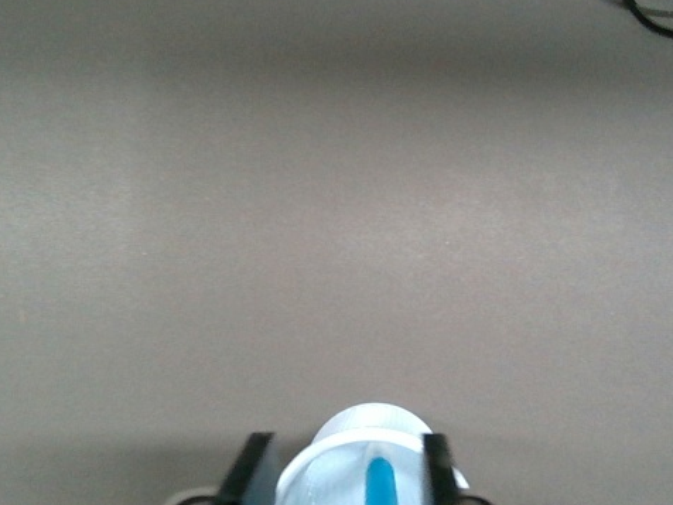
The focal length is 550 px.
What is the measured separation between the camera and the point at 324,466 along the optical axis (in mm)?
296

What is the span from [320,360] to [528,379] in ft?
0.41

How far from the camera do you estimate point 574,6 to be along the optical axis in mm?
345

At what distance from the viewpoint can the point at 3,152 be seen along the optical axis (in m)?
0.35

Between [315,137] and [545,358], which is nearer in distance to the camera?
[545,358]

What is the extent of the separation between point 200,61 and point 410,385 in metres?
0.24

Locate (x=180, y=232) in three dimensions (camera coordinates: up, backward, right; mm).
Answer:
(12, -339, -94)

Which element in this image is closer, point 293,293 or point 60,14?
point 293,293

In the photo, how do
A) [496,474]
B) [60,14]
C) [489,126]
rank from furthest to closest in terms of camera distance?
1. [60,14]
2. [489,126]
3. [496,474]

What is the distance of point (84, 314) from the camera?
33.6cm

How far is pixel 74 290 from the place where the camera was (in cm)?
33.8

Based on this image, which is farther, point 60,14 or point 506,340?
point 60,14

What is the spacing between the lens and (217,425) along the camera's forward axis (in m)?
0.32

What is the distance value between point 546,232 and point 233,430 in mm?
222

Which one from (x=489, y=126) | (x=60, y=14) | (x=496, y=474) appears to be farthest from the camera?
(x=60, y=14)

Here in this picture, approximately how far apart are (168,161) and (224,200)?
1.65 inches

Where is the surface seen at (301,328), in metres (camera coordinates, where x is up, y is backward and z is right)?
(-0.046, -0.327, -0.020)

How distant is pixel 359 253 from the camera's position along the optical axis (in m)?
0.33

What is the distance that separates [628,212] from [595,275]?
4.4 cm

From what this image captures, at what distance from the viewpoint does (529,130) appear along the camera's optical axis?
13.22 inches

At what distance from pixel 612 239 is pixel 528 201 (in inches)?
2.24

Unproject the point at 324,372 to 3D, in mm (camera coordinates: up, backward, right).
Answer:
(-71, -323, -7)

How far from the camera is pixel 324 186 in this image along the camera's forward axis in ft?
1.11
